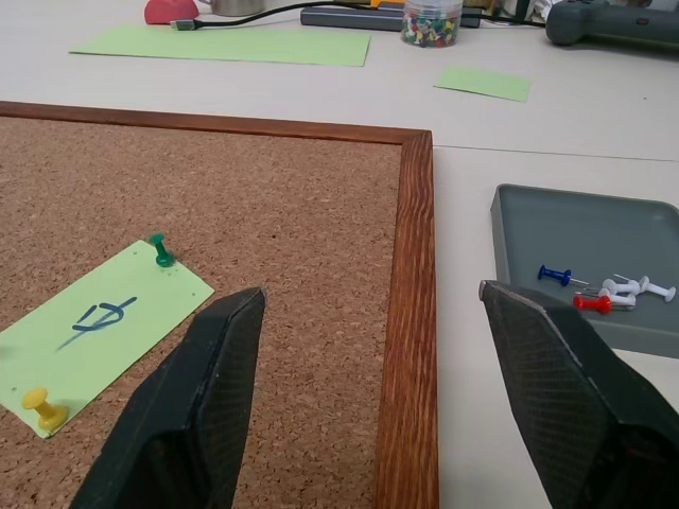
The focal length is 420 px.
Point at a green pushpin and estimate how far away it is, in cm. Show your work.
Location: (159, 248)
Opposite edges: (153, 234), (169, 266)
Apparent size = sqrt((169 - 153)**2 + (266 - 234)**2) = 36 px
Real size ~ 1.5 cm
Distance from the camera = focal length * real size / apparent size = 420 * 1.5 / 36 = 17.5 cm
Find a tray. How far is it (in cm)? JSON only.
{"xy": [552, 229], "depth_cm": 21.2}
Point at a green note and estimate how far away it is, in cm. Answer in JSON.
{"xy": [90, 329], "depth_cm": 15.6}
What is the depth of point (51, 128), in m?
0.270
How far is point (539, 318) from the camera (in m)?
0.077
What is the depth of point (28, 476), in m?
0.119
